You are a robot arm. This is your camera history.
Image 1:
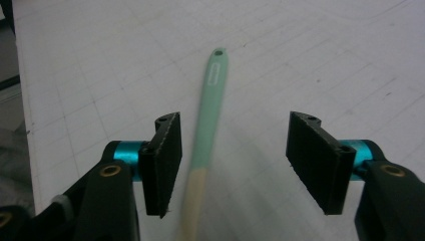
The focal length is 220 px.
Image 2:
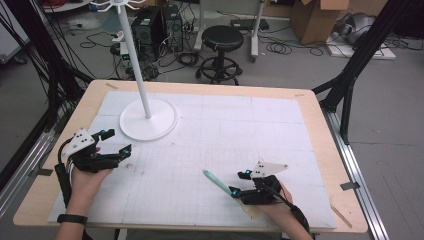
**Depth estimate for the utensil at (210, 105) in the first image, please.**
Maybe 14.9 cm.

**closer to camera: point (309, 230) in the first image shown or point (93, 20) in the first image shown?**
point (309, 230) in the first image shown

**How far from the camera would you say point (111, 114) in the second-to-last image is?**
Close to 16.3 cm.

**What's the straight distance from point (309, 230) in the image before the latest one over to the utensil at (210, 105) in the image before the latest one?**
approx 9.1 cm

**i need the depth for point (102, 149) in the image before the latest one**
Around 14.7 cm.

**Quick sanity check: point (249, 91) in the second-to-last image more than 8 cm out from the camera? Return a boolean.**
true

